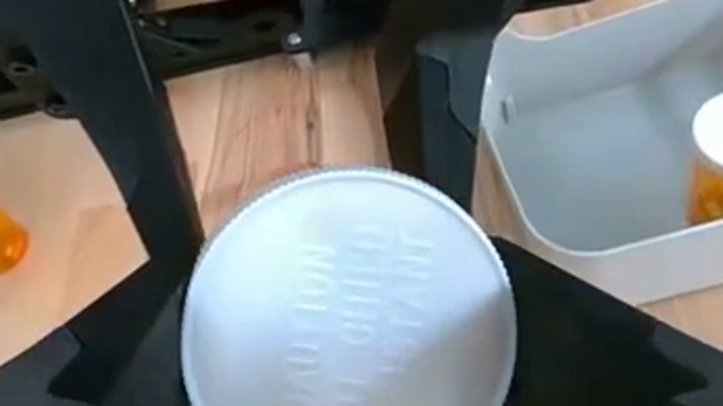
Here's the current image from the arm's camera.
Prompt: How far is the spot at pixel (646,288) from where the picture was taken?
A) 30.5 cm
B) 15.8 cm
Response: A)

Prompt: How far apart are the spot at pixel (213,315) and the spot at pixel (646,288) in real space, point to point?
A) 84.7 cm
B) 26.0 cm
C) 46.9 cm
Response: B)

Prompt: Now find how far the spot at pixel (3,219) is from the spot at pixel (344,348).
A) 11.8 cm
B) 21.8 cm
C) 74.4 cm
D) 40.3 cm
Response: D)

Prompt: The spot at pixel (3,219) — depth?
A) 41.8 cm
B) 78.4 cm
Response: A)

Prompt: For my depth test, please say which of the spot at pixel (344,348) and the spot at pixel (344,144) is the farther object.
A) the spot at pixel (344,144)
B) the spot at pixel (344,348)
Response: A)

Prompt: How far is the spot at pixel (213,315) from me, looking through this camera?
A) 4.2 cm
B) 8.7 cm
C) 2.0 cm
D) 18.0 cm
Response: B)

